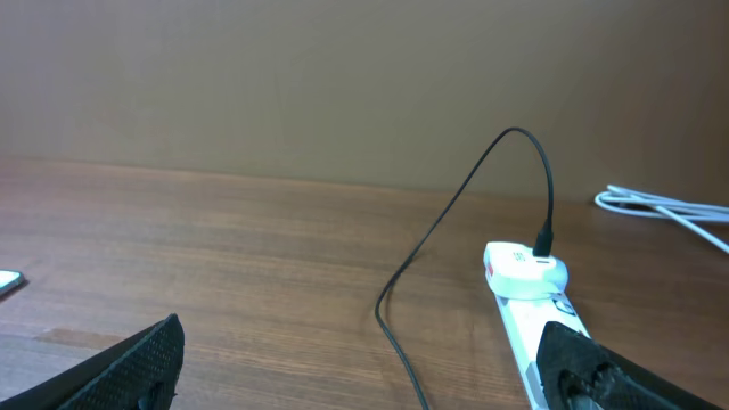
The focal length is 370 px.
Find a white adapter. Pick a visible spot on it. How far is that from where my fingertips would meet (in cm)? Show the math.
Where the fingertips would meet: at (360, 339), depth ≈ 9.5 cm
White adapter: at (527, 278), depth ≈ 33.3 cm
Forward = object depth − fingertip depth = 33.3 − 9.5 = 23.8 cm
Right of the fingertips ≈ 15.1 cm
Down from the fingertips ≈ 3.2 cm
Total distance = √(forward² + right² + down²) = √(23.8² + 15.1² + 3.2²) = 28.4 cm
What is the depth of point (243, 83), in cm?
58.7
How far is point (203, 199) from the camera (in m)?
0.565
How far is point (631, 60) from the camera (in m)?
0.507
